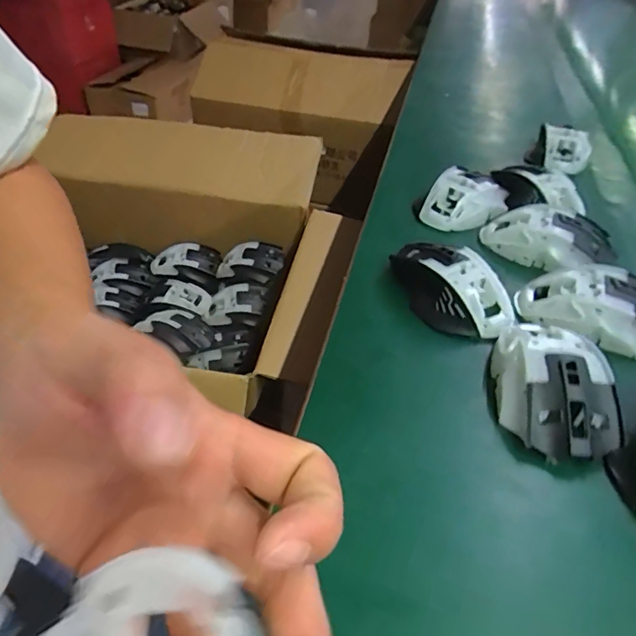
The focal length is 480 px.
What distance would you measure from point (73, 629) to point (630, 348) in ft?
1.259

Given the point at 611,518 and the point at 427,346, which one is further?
the point at 427,346

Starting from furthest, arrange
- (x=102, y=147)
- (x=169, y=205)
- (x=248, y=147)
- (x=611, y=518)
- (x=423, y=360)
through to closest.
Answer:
(x=102, y=147) > (x=248, y=147) > (x=169, y=205) > (x=423, y=360) > (x=611, y=518)

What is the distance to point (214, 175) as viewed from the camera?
928mm

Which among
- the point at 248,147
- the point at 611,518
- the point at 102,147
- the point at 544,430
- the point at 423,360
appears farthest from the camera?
the point at 102,147

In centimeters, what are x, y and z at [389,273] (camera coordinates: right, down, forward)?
(6.2, -3.9, 42.0)

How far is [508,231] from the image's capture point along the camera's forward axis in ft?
1.502

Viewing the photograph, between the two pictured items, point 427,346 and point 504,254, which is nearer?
point 427,346

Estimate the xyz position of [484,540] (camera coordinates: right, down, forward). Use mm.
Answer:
(93, 125, 271)

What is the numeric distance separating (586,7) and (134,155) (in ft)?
4.708

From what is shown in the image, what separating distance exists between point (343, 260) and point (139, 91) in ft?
6.320

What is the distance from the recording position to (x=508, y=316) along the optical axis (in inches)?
15.33

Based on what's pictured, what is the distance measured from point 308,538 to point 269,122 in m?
1.000

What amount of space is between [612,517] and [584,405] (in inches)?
2.49

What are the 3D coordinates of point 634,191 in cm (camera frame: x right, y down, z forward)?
(35.0, -14.0, 54.6)

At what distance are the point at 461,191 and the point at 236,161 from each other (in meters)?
0.526

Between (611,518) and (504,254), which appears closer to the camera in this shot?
(611,518)

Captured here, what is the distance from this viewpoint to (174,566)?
0.353ft

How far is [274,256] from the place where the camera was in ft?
2.491

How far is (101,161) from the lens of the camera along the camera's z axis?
39.51 inches

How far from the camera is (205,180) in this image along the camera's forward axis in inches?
36.93

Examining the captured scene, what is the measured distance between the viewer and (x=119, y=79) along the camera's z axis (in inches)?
85.70

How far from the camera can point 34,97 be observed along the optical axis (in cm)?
30.5
